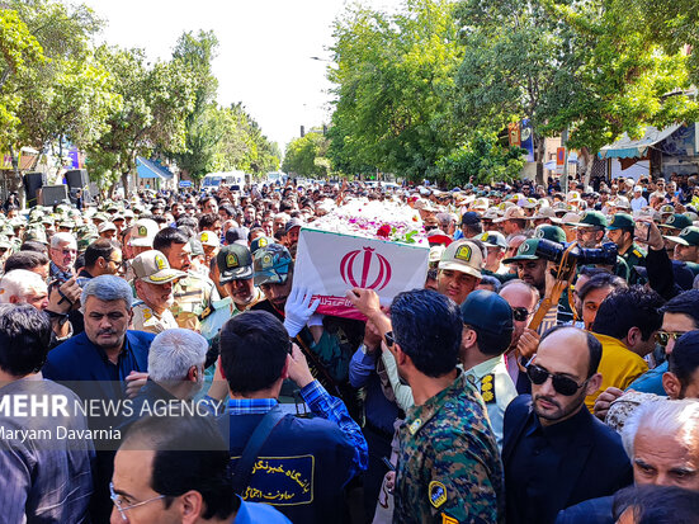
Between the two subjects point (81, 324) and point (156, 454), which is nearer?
point (156, 454)

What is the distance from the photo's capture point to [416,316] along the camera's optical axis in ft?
8.93

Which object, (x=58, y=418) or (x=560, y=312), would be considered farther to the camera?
(x=560, y=312)

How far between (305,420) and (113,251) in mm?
4150

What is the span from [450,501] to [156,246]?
16.2 ft

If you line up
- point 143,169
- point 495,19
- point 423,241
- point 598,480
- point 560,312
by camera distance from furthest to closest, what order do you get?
point 143,169
point 495,19
point 560,312
point 423,241
point 598,480

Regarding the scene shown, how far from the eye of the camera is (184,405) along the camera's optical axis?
2884 millimetres

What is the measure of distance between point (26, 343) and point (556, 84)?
1990 centimetres

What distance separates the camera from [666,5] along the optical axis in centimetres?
1114

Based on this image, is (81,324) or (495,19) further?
(495,19)

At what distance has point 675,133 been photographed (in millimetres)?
26949

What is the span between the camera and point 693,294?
380cm

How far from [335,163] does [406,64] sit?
29.4 m

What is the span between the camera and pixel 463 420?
2551 mm

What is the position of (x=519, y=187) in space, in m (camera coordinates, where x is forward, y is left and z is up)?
(24.80, -6.33, 2.79)

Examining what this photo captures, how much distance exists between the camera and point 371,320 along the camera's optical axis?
11.6ft

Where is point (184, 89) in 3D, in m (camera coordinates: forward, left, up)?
(36.98, 9.23, 9.65)

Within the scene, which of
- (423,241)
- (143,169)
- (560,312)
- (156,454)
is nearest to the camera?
(156,454)

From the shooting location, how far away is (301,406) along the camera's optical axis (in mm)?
3027

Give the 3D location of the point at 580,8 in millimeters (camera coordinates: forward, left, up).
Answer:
(19759, -6848, 7528)

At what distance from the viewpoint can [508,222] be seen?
9.98 m

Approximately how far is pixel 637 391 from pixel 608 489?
75 centimetres

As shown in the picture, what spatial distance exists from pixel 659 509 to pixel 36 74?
1058 inches
